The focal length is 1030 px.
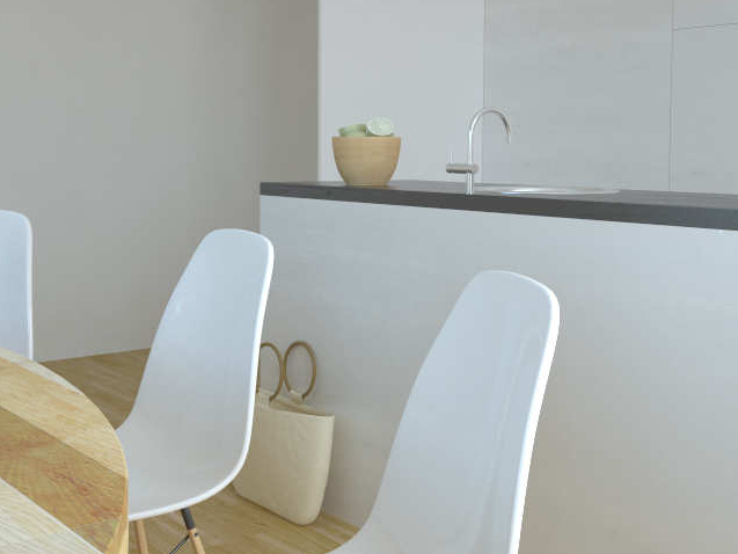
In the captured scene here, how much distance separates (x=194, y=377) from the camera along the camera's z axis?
2.01 metres

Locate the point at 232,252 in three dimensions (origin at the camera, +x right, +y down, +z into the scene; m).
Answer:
(-0.26, -0.05, 1.98)

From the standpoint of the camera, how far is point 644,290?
81.3 inches

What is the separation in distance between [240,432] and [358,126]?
143 cm

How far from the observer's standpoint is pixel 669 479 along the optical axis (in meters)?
2.06

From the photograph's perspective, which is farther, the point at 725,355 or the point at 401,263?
the point at 401,263

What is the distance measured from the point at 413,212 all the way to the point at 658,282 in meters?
0.78

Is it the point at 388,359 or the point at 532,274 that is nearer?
the point at 532,274

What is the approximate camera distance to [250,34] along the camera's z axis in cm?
566

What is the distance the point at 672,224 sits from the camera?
1997 mm

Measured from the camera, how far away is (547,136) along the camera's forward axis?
4.63 metres

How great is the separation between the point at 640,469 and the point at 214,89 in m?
3.98

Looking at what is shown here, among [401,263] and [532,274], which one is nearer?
[532,274]

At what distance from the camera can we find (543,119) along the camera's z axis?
463 cm

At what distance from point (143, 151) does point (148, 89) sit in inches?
12.6

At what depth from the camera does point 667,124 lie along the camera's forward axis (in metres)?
4.10

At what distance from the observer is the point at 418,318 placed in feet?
8.66

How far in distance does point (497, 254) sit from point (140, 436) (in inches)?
35.3

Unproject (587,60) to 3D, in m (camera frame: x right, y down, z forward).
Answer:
(0.96, -0.95, 4.40)

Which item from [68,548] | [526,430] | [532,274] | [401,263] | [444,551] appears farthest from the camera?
[401,263]

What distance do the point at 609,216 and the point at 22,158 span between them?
3.62 metres

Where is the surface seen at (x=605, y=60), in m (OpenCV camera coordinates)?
(1.02, -0.93, 4.32)

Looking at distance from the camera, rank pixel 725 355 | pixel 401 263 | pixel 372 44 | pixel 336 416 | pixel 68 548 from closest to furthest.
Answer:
pixel 68 548 < pixel 725 355 < pixel 401 263 < pixel 336 416 < pixel 372 44
